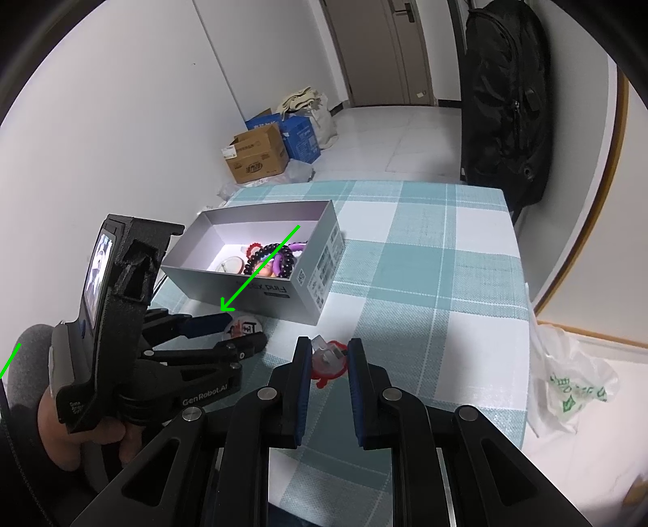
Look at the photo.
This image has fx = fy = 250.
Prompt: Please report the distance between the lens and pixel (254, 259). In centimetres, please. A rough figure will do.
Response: 24 cm

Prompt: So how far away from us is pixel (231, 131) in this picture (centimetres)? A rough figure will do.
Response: 108 cm

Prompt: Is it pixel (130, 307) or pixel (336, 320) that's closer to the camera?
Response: Pixel (130, 307)

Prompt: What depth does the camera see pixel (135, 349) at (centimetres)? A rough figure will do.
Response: 9 cm

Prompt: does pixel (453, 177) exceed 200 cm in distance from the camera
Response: No

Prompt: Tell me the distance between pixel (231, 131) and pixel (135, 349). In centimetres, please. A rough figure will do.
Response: 137 cm

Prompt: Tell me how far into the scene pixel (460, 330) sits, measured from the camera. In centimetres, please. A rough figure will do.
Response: 17 cm

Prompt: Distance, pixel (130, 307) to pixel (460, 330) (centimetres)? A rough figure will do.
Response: 21 cm

